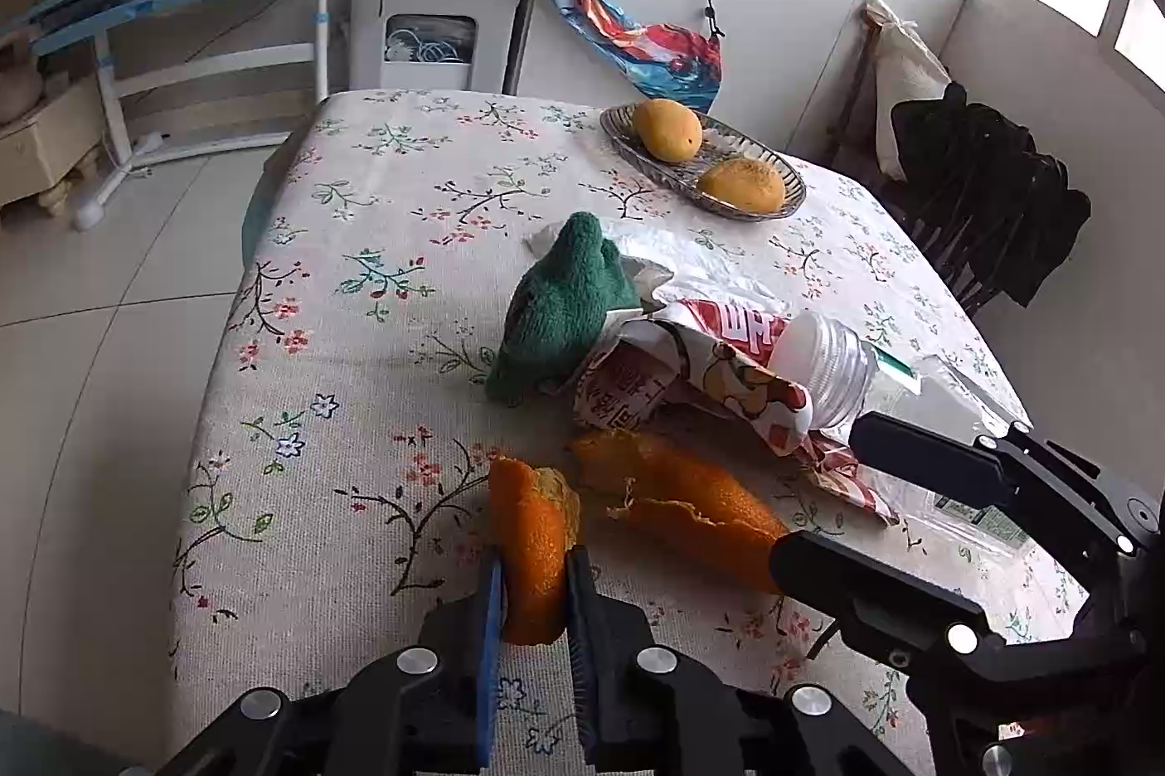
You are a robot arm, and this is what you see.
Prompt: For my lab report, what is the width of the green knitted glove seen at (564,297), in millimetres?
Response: 28 millimetres.

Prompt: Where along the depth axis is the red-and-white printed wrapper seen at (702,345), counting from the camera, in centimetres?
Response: 13.3 centimetres.

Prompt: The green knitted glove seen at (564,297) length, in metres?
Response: 0.058 metres.

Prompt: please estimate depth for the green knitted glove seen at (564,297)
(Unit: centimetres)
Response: 13.9 centimetres.

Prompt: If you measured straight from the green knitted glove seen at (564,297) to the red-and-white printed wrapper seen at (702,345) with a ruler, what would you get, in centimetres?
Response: 4.1 centimetres.

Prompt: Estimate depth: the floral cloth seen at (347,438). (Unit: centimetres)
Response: 15.3 centimetres.

